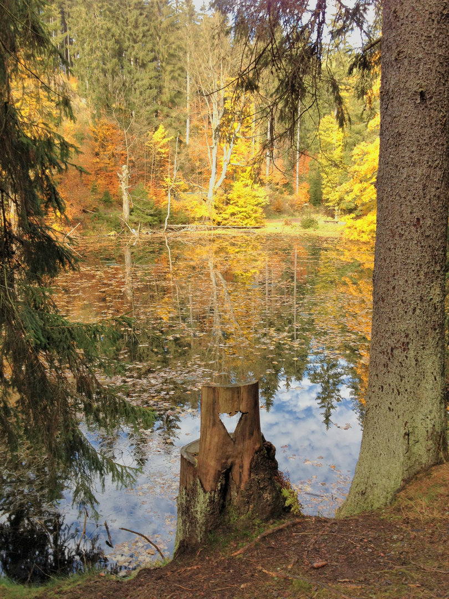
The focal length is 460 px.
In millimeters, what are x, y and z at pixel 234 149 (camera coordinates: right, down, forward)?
(664, -10264, 31828)

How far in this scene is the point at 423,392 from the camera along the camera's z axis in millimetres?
3037

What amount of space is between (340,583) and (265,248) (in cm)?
2301

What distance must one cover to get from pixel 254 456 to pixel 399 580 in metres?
1.12

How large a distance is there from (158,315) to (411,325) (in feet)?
28.7

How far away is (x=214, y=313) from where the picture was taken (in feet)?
37.9

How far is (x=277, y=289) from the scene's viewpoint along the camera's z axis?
14.3 metres

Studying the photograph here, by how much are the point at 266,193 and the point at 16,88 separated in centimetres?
2956

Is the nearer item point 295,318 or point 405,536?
point 405,536

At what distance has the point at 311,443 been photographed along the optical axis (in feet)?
19.6

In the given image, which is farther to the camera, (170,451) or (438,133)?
(170,451)

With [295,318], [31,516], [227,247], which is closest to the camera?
[31,516]

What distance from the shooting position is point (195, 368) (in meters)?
7.94

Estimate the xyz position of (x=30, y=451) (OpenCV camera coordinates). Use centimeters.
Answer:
(-236, 184, 565)

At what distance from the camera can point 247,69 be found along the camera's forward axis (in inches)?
190

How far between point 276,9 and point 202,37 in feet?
87.0

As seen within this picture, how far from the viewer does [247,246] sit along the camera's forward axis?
2564cm

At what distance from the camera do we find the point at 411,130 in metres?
2.99

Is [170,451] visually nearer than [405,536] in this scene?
No

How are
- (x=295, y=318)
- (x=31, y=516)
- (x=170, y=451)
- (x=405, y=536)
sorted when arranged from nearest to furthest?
(x=405, y=536) < (x=31, y=516) < (x=170, y=451) < (x=295, y=318)

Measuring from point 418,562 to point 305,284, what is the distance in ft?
43.2

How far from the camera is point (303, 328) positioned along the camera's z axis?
10312mm

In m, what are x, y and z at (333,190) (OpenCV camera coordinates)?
(7.74, -7.70, 32.88)
